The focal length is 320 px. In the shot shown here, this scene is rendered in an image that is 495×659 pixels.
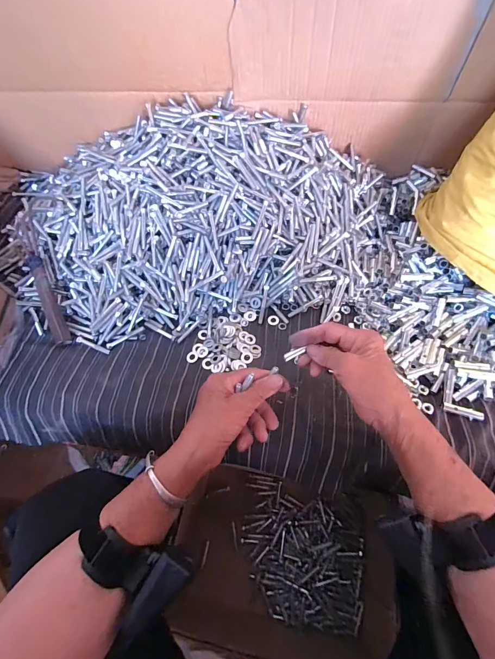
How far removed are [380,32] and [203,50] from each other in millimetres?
235

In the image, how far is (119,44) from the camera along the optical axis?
0.474 metres

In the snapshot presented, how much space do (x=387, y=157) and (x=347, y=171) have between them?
3.41 inches

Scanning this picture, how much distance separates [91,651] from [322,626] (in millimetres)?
552

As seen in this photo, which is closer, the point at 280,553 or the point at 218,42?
the point at 218,42

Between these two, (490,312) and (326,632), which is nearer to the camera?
(490,312)

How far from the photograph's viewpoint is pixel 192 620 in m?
0.640

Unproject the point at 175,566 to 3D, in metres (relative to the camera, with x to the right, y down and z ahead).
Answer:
(-0.060, 0.200, 0.270)

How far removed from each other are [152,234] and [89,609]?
0.427 metres

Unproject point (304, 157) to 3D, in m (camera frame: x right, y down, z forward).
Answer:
(0.088, -0.267, 0.498)

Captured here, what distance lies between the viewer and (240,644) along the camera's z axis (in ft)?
2.021

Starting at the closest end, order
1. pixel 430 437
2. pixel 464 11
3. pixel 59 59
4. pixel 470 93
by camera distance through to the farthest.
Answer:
pixel 430 437 → pixel 464 11 → pixel 470 93 → pixel 59 59

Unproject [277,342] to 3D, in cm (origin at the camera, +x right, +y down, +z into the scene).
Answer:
(4.2, 1.8, 45.4)

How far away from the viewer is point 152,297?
18.93 inches

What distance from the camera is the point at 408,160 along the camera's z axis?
55.2cm

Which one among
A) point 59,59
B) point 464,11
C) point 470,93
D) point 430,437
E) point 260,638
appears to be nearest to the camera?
point 430,437

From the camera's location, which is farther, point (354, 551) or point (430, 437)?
point (354, 551)

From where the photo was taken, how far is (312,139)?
0.508 meters

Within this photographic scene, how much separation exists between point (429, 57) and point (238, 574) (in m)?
0.942

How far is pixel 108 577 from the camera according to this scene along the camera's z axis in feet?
0.877

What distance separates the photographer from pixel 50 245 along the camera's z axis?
0.498 meters

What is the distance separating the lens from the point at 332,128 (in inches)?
20.51

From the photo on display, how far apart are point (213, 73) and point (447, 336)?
50.9 centimetres
